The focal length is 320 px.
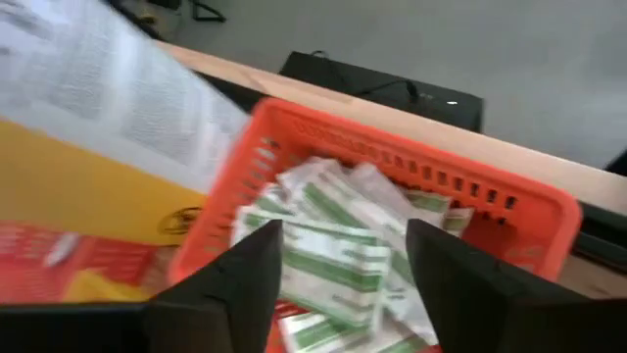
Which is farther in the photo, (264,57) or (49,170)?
(264,57)

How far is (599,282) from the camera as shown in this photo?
5.43 inches

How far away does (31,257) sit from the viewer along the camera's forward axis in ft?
0.97

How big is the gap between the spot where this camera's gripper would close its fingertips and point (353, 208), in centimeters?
4.6

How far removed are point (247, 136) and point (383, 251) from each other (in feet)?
0.31

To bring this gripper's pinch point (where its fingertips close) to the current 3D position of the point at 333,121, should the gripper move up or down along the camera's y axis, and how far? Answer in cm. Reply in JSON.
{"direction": "up", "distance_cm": 4.5}

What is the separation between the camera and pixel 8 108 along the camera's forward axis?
0.10 meters

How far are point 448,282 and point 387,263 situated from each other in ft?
0.19

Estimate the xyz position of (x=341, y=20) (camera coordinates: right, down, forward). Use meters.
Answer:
(0.098, -0.679, 1.378)

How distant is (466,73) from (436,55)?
134 millimetres

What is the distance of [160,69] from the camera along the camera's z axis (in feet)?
0.48

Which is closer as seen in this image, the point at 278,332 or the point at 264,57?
the point at 278,332

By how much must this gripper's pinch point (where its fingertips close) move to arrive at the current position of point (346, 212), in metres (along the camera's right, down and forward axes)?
(0.003, -0.001, 0.047)

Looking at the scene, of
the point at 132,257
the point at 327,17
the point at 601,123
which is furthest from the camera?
the point at 327,17

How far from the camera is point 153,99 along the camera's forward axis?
5.40 inches

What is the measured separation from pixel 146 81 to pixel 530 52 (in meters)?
1.21

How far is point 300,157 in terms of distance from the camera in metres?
0.20

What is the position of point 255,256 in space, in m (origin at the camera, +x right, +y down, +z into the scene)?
(-0.015, 0.019, 0.077)

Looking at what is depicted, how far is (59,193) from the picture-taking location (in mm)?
122

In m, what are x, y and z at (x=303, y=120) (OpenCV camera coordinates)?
(-0.008, -0.030, 0.169)

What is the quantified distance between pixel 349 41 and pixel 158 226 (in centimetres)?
131.2

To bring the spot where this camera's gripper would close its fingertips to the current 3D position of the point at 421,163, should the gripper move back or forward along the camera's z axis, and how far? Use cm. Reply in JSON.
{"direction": "forward", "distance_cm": 3.1}

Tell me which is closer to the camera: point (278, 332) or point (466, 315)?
point (466, 315)

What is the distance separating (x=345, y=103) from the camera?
224 millimetres

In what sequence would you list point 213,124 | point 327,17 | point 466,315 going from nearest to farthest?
point 466,315
point 213,124
point 327,17

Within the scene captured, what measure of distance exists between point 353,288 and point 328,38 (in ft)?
4.57

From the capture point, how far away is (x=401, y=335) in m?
0.13
